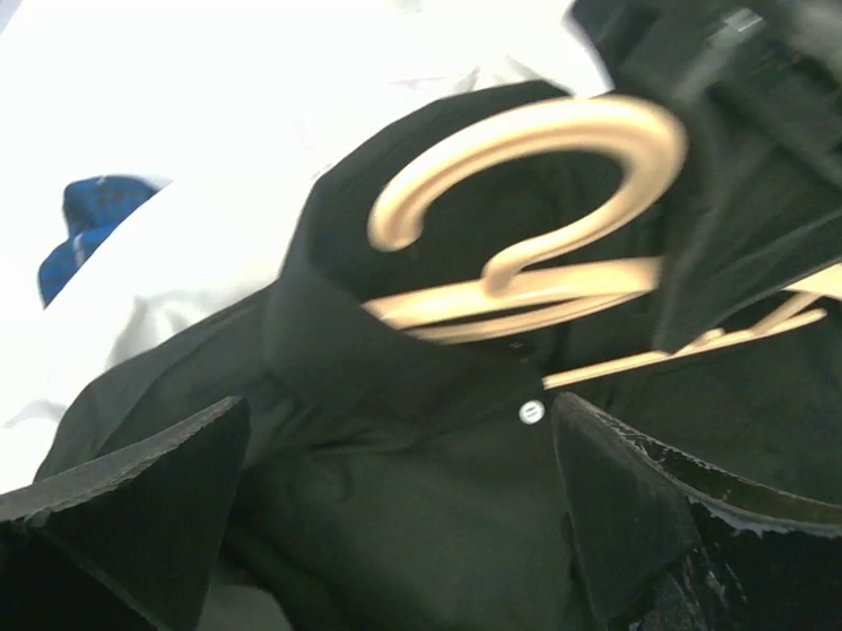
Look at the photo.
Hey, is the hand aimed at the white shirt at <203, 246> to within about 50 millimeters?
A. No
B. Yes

A

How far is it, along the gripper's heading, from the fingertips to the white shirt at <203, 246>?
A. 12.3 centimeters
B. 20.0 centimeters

A

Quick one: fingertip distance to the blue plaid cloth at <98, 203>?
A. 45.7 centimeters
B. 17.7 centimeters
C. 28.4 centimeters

C

